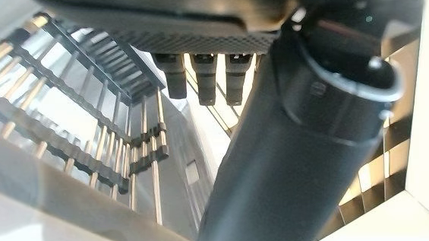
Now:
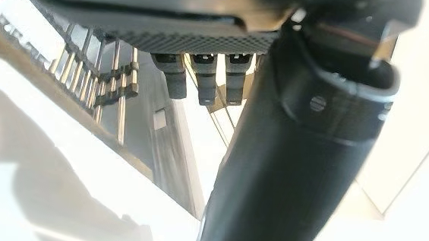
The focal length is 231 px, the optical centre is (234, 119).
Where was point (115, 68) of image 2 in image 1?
[144, 131]
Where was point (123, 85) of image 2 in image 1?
[153, 148]
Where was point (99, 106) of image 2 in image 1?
[134, 175]
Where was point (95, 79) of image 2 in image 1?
[127, 145]
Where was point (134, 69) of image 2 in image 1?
[162, 130]
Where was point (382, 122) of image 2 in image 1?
on the gripper
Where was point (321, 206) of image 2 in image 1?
on the gripper
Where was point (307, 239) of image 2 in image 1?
on the gripper
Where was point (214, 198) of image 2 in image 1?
on the gripper
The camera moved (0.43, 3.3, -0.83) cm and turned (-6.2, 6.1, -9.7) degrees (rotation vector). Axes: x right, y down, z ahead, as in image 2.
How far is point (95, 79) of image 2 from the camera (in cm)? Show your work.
Match in image 1: (127, 145)
Lens distortion: small
With the camera's turn undone = (127, 145) rotated by (6.2, -6.1, 9.7) degrees = (95, 99)
Disparity in y = 99 − 79 = 20 px
Pixels from centre = 99 − 119 = -20 px
Depth = (focal length × move down − pixels from centre × move ahead) / disparity = (231 × 3.3 − (-20) × (-0.83)) / 20 = (762.3 − 16.6) / 20 = 745.7 / 20 = 37.3 cm
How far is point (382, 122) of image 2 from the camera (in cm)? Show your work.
Match in image 1: it moves with the camera, so can't triangulate
Estimated depth ≈ 5.4 cm
